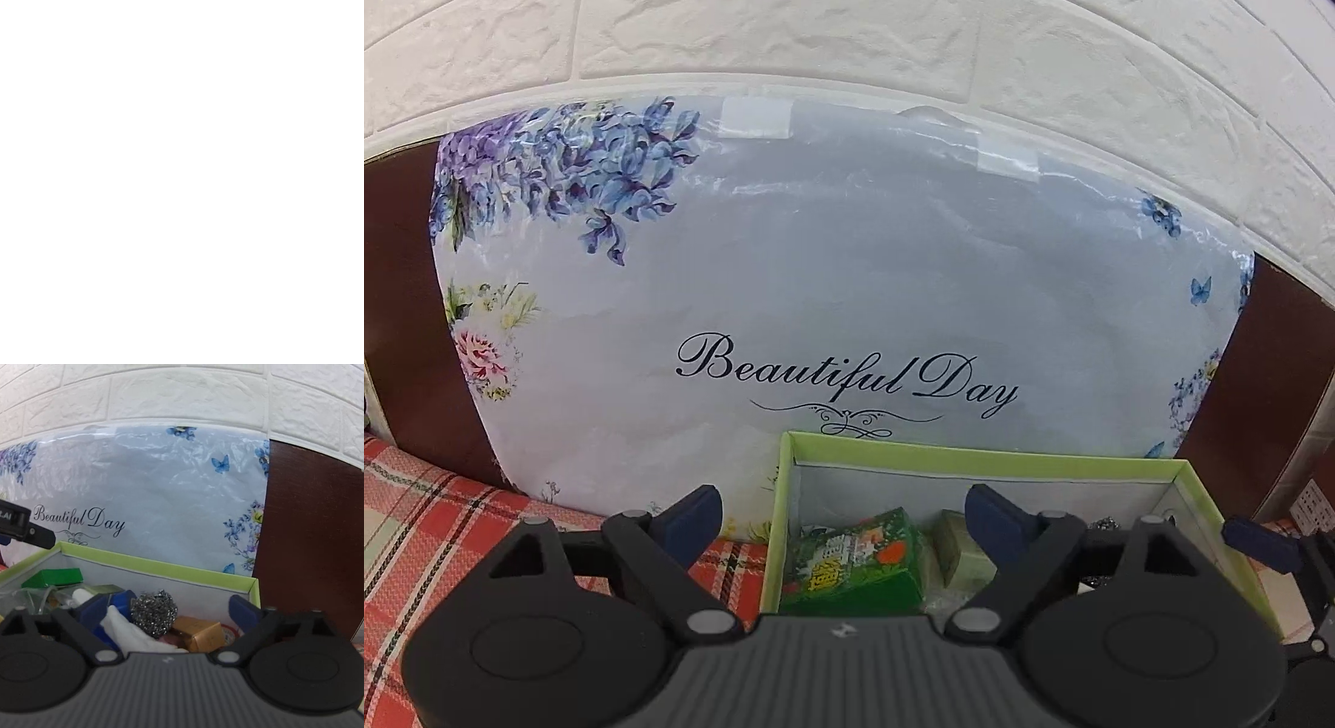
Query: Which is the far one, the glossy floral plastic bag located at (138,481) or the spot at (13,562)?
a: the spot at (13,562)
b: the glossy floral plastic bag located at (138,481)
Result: a
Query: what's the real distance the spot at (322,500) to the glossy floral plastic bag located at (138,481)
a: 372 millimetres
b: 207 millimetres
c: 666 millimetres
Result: b
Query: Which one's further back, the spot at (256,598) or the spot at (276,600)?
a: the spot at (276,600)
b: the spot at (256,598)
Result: a
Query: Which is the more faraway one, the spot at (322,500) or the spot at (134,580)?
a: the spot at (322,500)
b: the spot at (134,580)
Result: b
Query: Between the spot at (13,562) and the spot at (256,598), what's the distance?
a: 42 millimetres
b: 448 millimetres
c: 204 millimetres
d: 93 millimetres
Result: b
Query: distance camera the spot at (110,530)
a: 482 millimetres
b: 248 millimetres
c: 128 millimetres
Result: b
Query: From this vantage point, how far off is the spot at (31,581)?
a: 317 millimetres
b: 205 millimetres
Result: b
